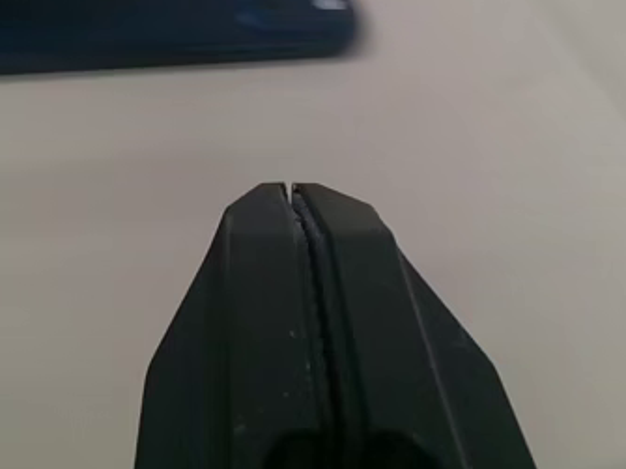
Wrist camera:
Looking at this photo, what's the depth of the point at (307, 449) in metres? about 0.061 metres
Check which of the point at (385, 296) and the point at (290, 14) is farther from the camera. the point at (290, 14)
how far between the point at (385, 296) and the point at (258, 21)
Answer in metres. about 0.158 metres
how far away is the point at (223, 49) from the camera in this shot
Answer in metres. about 0.206 metres
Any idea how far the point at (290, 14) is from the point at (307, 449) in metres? about 0.179 metres
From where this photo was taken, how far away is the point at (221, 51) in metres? about 0.206 metres
